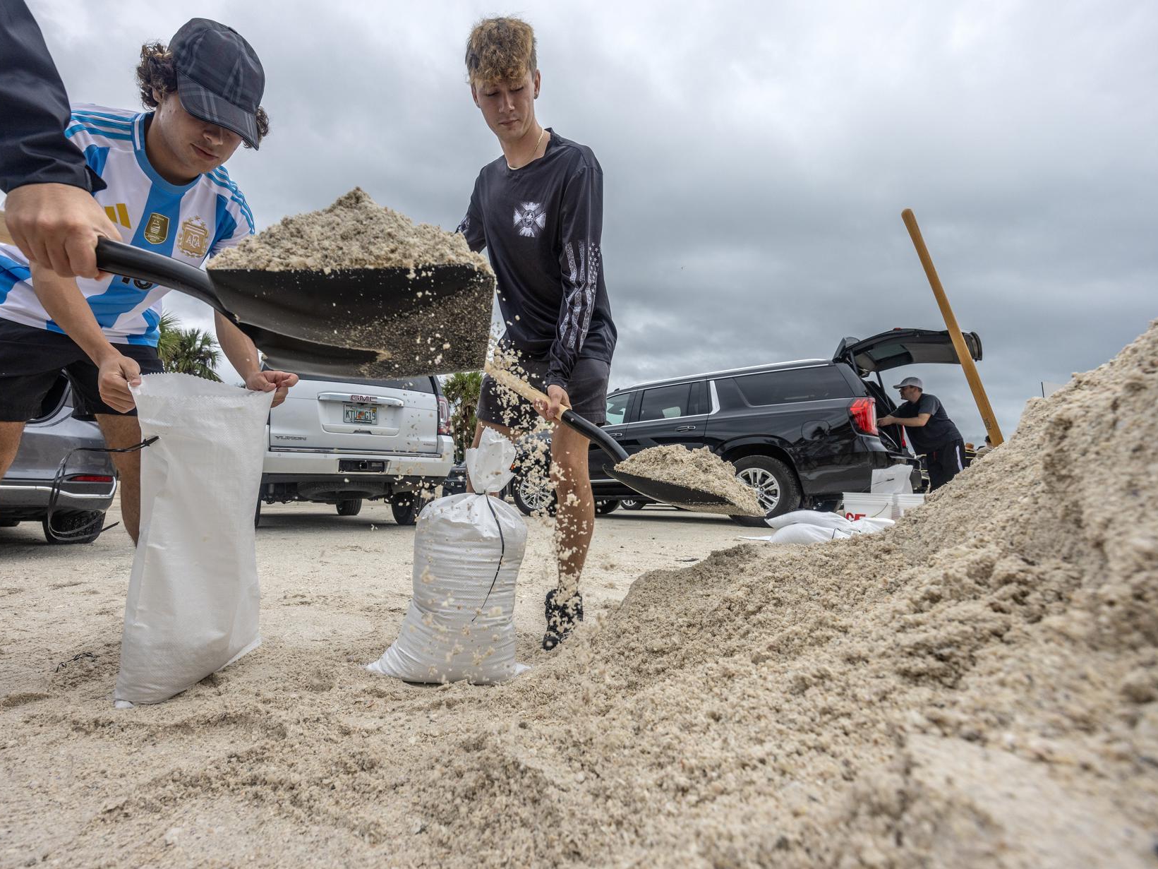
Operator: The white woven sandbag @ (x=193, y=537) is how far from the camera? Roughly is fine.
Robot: 133 cm
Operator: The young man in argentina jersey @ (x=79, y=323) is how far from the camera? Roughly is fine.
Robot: 139 cm
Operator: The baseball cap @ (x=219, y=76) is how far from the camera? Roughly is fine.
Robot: 143 cm
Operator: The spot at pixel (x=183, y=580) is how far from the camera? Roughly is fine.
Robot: 132 cm
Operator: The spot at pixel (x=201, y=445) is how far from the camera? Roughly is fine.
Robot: 131 cm
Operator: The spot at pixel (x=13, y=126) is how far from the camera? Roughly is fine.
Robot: 105 cm
